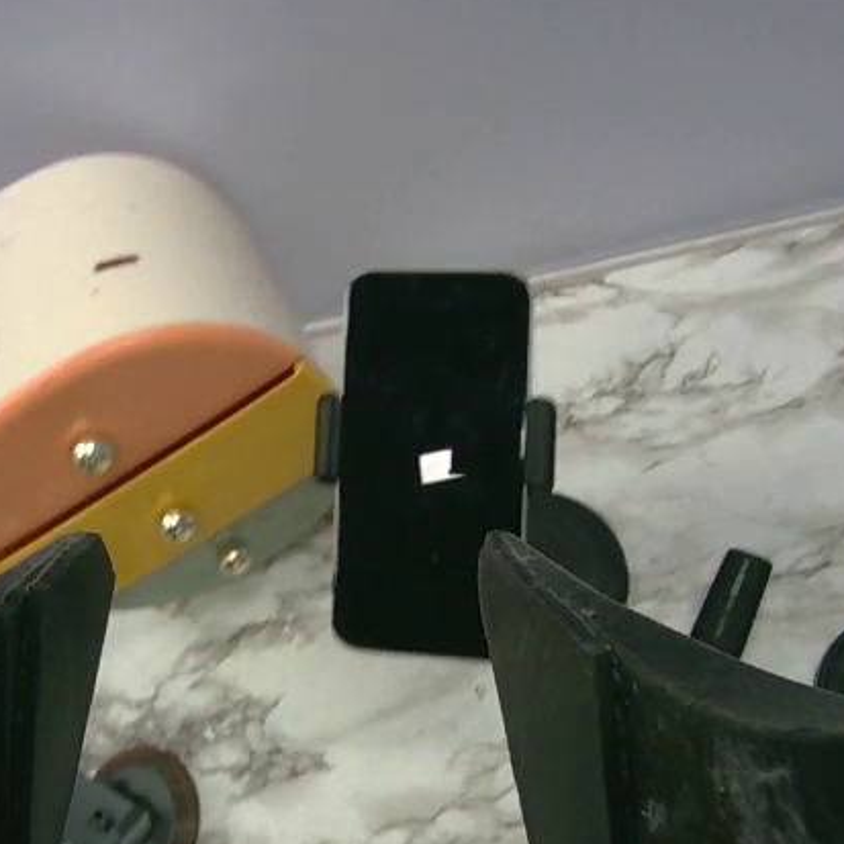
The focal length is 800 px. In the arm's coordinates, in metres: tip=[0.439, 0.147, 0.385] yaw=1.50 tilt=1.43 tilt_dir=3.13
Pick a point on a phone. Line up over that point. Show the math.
Phone: at (434, 381)
Going straight down, the gripper lands at: (575, 800)
Error right in the picture: about 0.003 m
Error up in the picture: about 0.115 m
Picture right, in the arm's axes = (cos(yaw), sin(yaw)) = (cos(1.50), sin(1.50)) = (0.071, 0.997)
Picture up, in the arm's axes = (-sin(yaw), cos(yaw)) = (-0.997, 0.071)
Move = error right * picture right + error up * picture up = 0.003 * (0.071, 0.997) + 0.115 * (-0.997, 0.071) = (-0.114, 0.011) m
Target = tip + move = (0.439, 0.147) + (-0.114, 0.011) = (0.325, 0.158) m
Length of the move = sqrt((-0.114)^2 + 0.011^2) = 0.115 m
Already lined up (within 0.02 m)? 0.115 >= 0.02, so no
